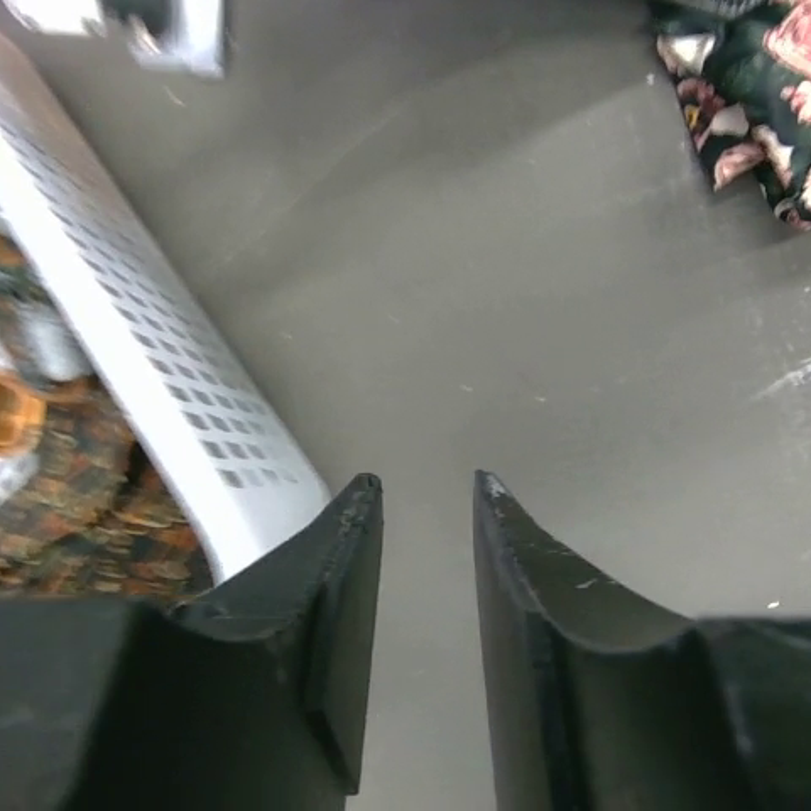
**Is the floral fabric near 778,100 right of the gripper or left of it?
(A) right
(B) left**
A

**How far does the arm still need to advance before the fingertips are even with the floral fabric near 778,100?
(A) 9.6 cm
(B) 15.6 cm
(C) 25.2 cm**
A

